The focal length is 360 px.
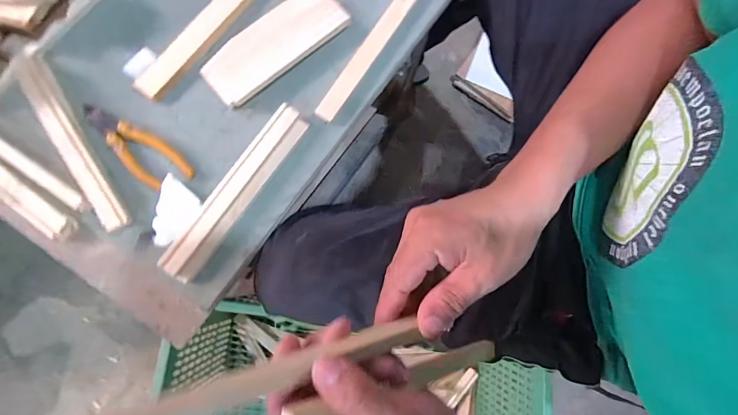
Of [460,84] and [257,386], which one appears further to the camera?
[460,84]

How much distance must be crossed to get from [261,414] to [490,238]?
2.638 feet

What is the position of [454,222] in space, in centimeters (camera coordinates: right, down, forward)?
(5.7, 1.0, 24.2)

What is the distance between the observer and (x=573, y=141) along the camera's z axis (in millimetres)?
272

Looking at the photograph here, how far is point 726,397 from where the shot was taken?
193mm

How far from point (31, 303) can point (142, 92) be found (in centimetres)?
73.2

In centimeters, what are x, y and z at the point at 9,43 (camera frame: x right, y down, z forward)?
(-43.6, -19.8, 44.2)

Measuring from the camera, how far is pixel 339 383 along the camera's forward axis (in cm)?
20.6

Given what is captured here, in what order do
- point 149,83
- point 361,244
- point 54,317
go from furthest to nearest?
point 54,317 > point 149,83 > point 361,244

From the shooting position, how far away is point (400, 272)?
25.2 centimetres

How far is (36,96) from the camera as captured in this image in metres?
0.423

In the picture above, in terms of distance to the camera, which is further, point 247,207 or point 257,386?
point 247,207

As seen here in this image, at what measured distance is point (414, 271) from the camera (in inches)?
9.82

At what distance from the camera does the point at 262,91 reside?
45.4 cm

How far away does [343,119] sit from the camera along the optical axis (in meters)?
0.464

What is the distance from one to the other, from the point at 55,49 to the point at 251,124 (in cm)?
26.6

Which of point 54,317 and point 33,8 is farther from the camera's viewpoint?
point 54,317

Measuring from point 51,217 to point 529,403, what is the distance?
745mm

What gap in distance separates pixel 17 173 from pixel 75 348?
23.57 inches

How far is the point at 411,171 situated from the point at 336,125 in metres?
0.498

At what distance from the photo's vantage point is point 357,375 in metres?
0.211

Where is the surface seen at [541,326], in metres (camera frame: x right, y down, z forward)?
(0.186, 0.129, 0.393)

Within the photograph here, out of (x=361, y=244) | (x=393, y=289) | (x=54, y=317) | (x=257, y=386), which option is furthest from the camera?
(x=54, y=317)
